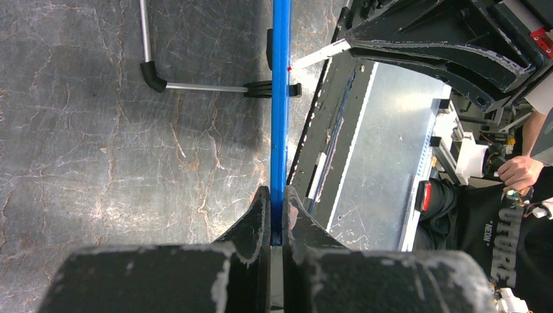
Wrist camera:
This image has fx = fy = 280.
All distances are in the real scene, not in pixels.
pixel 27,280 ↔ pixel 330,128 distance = 14.2 in
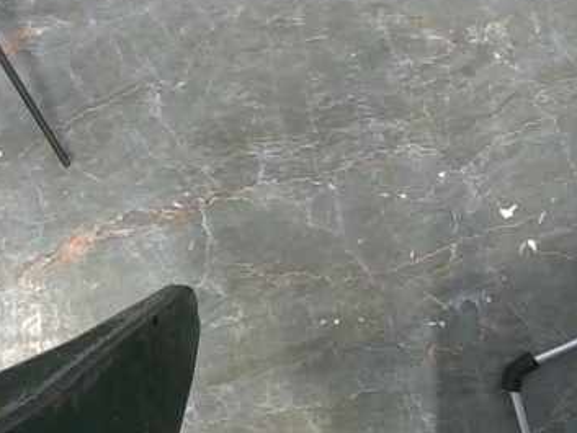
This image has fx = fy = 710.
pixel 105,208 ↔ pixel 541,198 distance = 9.4 in
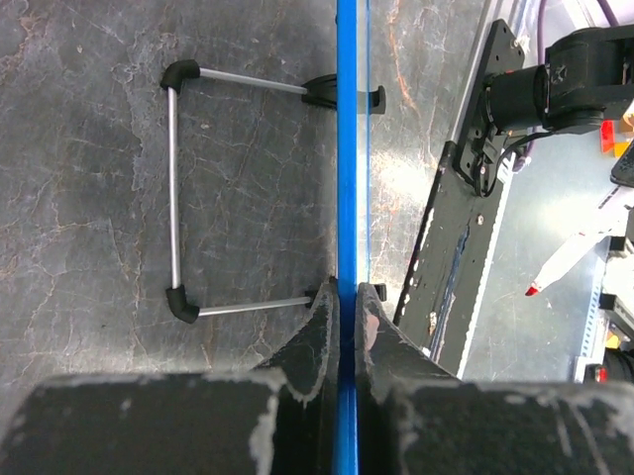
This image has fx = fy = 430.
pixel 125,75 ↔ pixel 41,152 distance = 2.4 in
